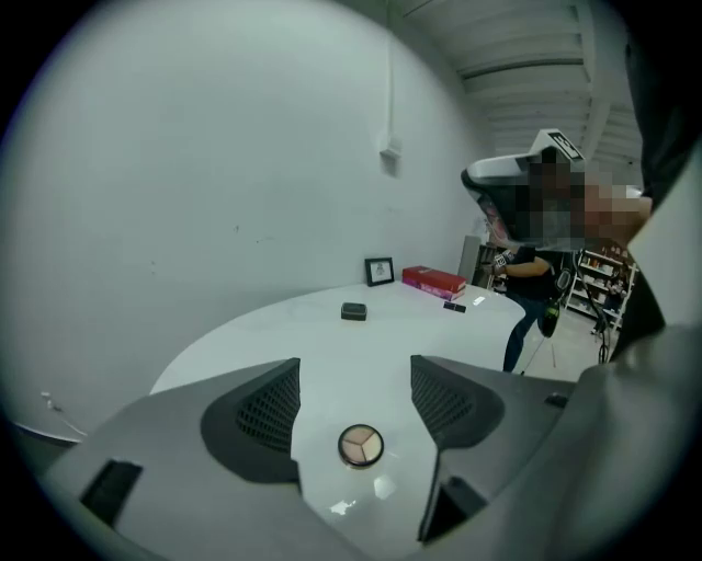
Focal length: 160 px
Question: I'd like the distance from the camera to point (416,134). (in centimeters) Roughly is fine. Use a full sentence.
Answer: Along the camera's viewing axis, point (416,134) is 63 cm out.

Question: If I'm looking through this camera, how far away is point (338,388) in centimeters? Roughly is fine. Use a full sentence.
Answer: The camera's distance to point (338,388) comes out to 22 cm.

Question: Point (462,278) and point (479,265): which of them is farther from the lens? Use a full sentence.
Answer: Between point (462,278) and point (479,265), the object deeper in the scene is point (479,265).

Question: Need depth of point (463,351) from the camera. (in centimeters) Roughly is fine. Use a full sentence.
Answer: The camera is separated from point (463,351) by 31 cm.

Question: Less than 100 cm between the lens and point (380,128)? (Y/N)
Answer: Y

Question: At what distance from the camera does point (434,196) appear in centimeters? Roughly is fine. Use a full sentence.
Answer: In this image, the depth of point (434,196) is roughly 83 cm.

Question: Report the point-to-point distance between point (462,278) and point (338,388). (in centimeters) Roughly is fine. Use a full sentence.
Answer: Point (462,278) and point (338,388) sit about 68 cm from each other.

